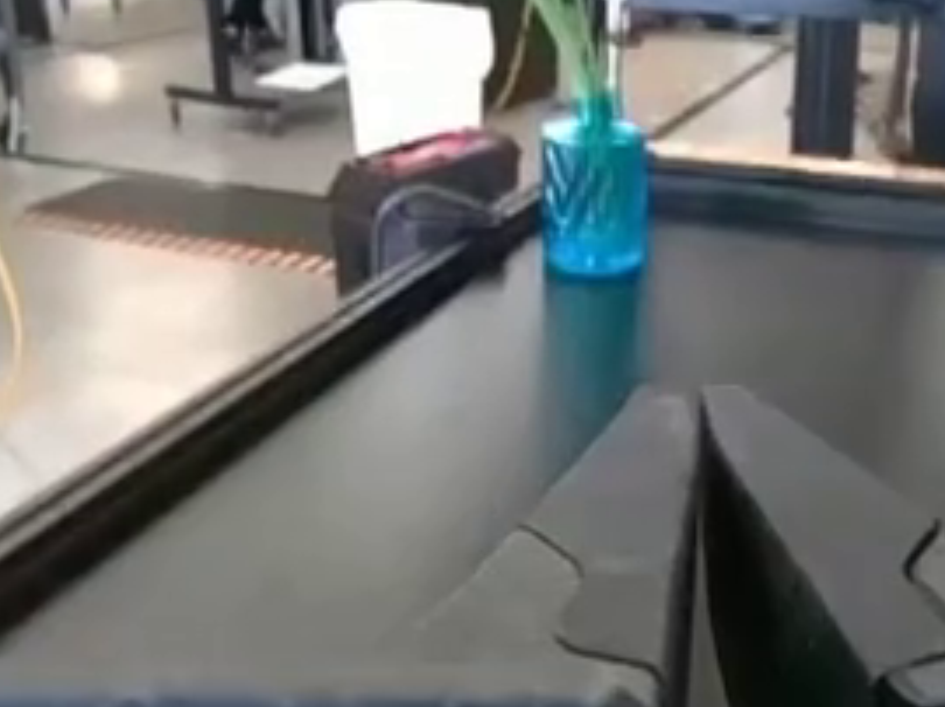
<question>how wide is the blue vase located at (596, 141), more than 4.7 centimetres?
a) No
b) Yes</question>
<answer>b) Yes</answer>
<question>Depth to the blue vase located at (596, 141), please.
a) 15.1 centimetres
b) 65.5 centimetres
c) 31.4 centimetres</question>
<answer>b) 65.5 centimetres</answer>
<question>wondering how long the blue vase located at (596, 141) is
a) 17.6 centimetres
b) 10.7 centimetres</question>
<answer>b) 10.7 centimetres</answer>
